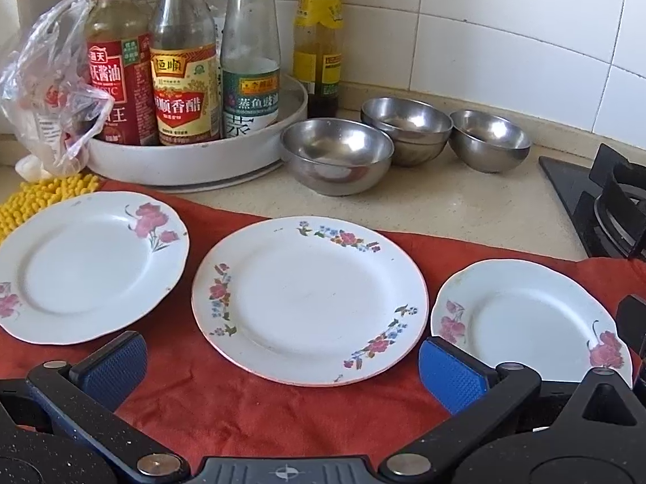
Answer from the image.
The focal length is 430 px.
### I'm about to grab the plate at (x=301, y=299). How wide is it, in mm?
168 mm

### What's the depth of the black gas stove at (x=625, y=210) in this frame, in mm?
351 mm

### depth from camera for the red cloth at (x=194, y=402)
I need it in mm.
241 mm

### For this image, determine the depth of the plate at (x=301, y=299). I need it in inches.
12.2 in

